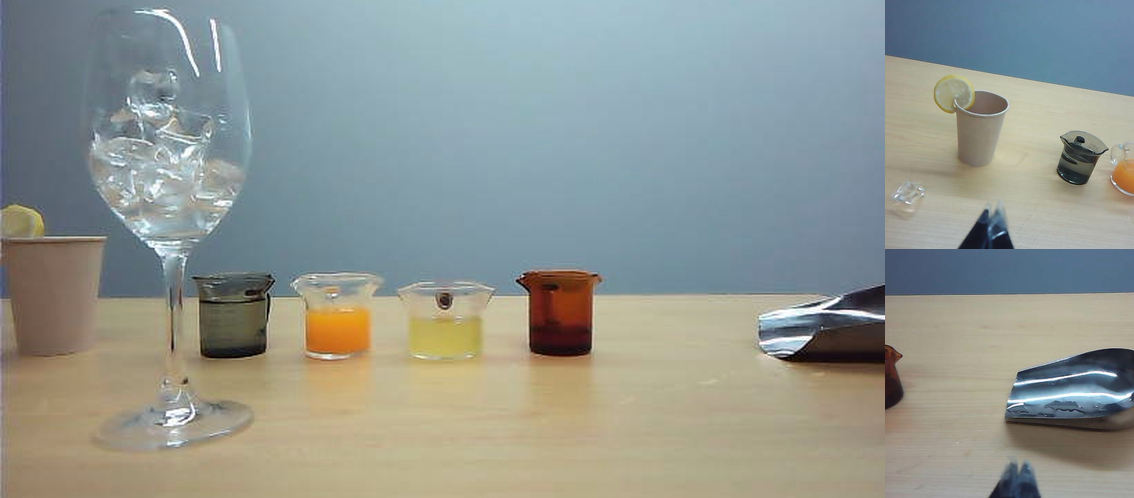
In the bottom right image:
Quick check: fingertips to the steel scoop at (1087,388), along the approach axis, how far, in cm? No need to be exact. Something like 21 centimeters.
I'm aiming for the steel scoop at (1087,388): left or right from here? My answer: right.
